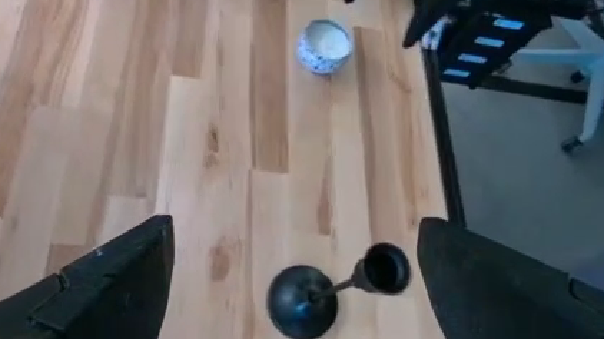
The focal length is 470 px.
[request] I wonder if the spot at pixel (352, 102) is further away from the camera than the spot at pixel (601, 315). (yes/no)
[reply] Yes
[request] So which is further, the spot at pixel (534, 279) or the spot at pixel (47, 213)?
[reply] The spot at pixel (47, 213)
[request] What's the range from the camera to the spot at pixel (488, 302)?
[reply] 8.4 cm
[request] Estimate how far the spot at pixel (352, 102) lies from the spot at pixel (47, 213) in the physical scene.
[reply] 35.5 cm
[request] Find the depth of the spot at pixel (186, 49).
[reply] 52.2 cm
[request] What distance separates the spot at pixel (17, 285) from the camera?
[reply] 37.3 cm
